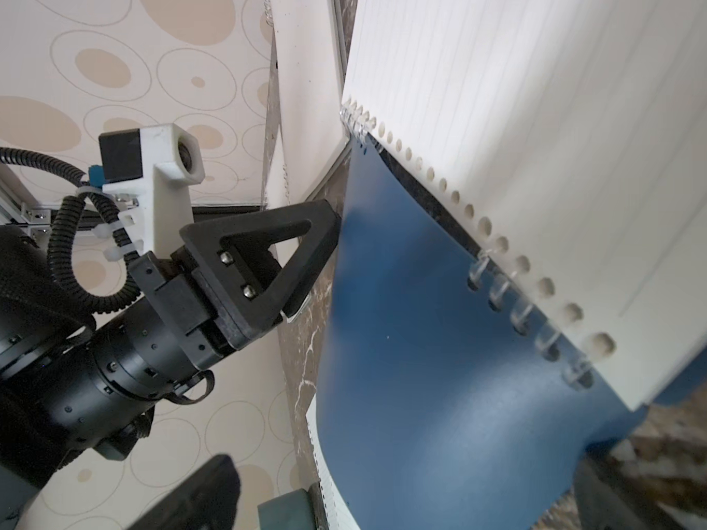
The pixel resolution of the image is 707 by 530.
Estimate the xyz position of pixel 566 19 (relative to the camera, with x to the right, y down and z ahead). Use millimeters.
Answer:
(52, -55, 78)

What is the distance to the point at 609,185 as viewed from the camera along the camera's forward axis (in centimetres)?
7.0

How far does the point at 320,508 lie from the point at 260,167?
58.6cm

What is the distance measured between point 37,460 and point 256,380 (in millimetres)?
558

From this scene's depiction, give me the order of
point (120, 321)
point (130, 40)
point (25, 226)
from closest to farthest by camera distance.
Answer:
point (120, 321) → point (130, 40) → point (25, 226)

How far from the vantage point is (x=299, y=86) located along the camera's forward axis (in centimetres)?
33.3

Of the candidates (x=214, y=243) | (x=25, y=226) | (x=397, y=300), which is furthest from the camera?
(x=25, y=226)

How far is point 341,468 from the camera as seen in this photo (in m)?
0.215

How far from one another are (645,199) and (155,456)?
2.611 feet

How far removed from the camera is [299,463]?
0.622m

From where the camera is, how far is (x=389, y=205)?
15.6 cm

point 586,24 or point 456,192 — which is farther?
point 456,192

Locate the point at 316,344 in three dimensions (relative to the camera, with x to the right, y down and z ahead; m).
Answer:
(-0.038, 0.083, 0.399)

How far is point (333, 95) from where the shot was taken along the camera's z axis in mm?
248

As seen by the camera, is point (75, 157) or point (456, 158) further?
point (75, 157)

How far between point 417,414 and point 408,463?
2.6 cm

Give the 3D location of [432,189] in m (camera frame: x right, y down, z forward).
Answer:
(0.032, -0.028, 0.137)

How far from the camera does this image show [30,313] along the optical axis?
21.0 cm

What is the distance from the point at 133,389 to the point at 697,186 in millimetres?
263

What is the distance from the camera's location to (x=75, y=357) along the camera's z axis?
222 millimetres

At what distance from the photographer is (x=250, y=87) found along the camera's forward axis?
595mm

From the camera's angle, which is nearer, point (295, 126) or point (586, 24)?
point (586, 24)

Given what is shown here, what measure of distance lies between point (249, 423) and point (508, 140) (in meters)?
0.743
